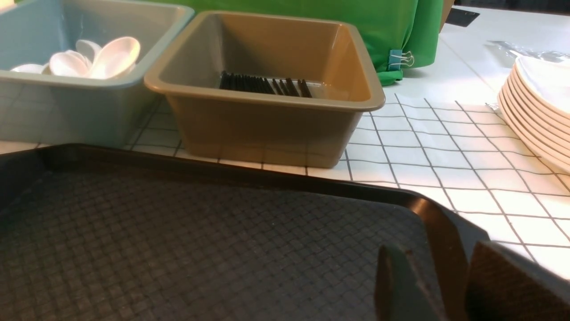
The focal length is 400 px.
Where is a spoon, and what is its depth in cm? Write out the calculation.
Pixel: (117, 56)
Edges: (89, 72), (140, 44)
Span in pixels = √((140 - 89)² + (72 - 44)²) = 58 px
Actual span ≈ 7.2 cm
Distance = focal length × actual span / span in pixels = 400 × 7.2 / 58 = 49.7 cm
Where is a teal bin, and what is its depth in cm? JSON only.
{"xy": [58, 109], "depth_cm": 39.6}
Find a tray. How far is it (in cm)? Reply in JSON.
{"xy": [147, 236], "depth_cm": 34.5}
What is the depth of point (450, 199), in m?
0.421
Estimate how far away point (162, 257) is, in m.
0.326
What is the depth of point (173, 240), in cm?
34.3
